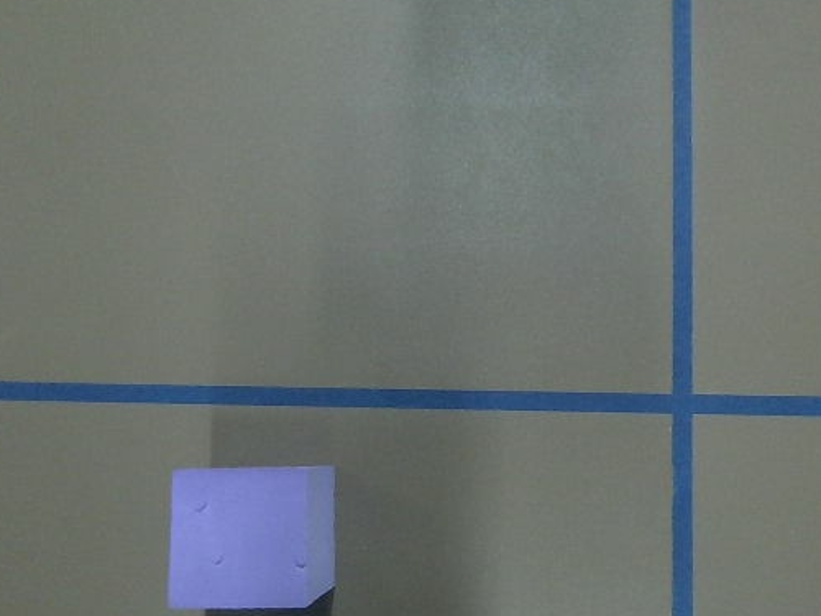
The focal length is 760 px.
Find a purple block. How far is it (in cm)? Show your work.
Location: (253, 529)
Edge pixels: (171, 537), (332, 537)
Size in pixels = 332 − 171 = 161 px
Actual size ≈ 7.5 cm
Distance from the camera = focal length × actual size ÷ size in pixels = 760 × 7.5 ÷ 161 = 35.4 cm
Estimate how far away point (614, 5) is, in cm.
41.7
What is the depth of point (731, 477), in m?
0.384
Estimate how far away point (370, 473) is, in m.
0.394
